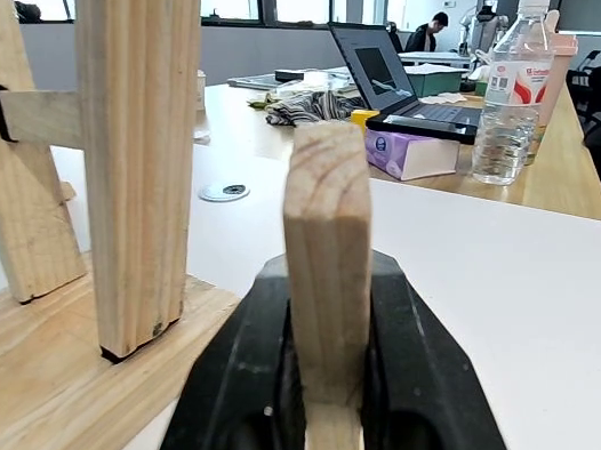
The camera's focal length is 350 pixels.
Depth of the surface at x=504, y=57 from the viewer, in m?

Close to 0.41 meters.

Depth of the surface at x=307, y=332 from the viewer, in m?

Close to 0.06 meters.

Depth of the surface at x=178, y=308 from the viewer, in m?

Close to 0.19 meters.

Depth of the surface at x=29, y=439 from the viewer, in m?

Close to 0.14 meters.

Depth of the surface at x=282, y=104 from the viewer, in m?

Close to 0.80 meters.

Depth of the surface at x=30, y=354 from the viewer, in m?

Close to 0.18 meters.

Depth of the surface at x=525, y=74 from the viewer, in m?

0.40 meters from the camera.

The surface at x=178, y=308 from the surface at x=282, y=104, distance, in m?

That's roughly 0.69 meters.

